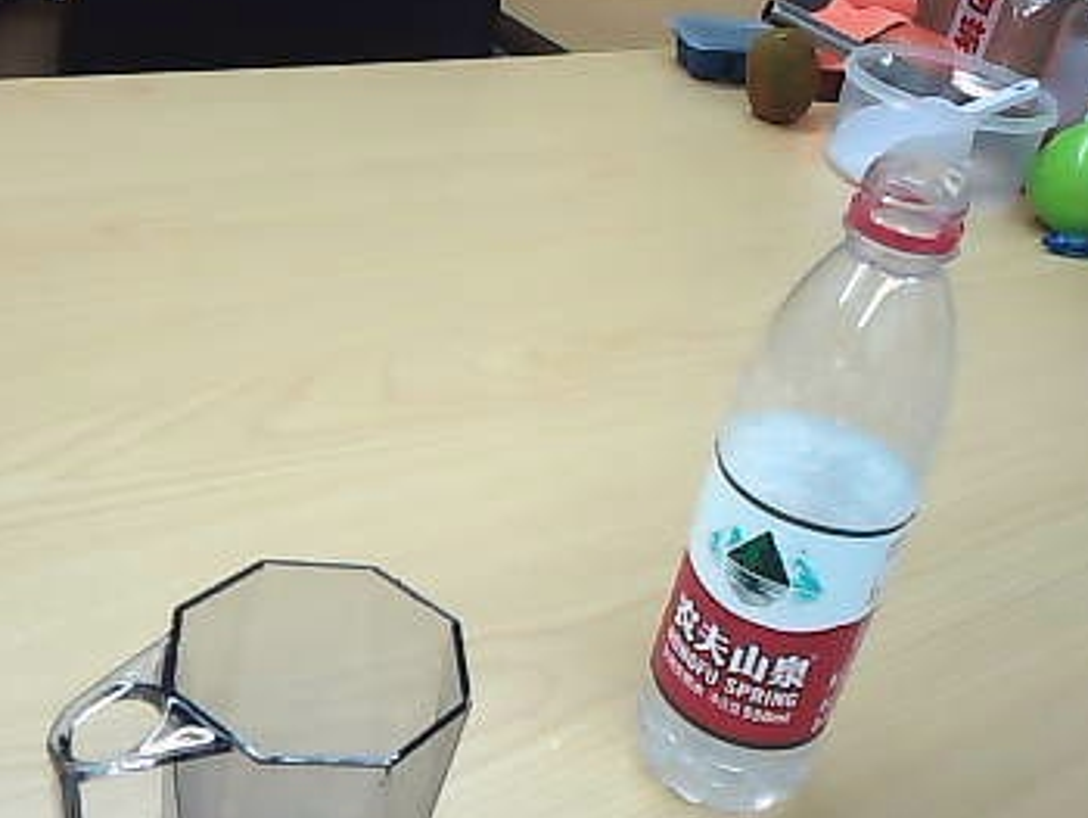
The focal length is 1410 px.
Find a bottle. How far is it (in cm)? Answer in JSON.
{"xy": [837, 418], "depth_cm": 40.3}
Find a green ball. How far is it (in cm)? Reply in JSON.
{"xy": [1086, 172], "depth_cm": 95.6}
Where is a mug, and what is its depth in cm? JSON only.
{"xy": [306, 685], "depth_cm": 40.3}
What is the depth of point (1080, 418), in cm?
78.1
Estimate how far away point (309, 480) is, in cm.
60.3
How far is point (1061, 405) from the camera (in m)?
0.79
